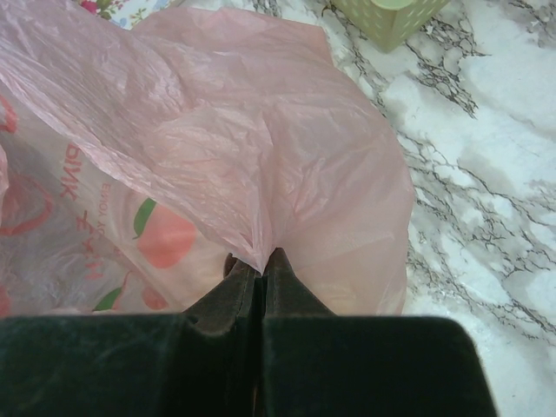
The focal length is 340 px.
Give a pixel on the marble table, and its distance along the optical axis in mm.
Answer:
[486, 174], 295 mm

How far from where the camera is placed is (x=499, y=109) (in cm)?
29.7

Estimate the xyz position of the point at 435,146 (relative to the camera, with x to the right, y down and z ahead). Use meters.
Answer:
(0.140, -0.058, 0.305)

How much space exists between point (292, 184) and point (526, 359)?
26.3 cm

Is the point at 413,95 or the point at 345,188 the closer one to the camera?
the point at 345,188

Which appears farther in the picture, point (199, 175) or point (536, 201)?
point (536, 201)

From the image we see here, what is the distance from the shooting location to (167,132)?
179mm

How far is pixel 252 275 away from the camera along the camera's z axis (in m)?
0.108

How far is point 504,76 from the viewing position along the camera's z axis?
0.298 metres

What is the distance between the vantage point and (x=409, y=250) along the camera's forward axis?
304mm

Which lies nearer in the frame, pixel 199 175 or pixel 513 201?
pixel 199 175

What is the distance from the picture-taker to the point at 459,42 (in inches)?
12.10

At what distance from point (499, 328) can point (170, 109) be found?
1.007ft

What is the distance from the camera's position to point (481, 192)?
0.968 feet

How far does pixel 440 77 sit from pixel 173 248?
30.0 cm

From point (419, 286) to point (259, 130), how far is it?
8.22 inches

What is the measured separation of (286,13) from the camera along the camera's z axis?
1.120 ft

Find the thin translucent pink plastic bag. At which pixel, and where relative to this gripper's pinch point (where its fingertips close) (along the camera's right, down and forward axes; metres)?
[261,148], offset (-0.004, -0.052, 0.028)

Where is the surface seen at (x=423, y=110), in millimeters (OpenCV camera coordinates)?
(131, -91, 309)
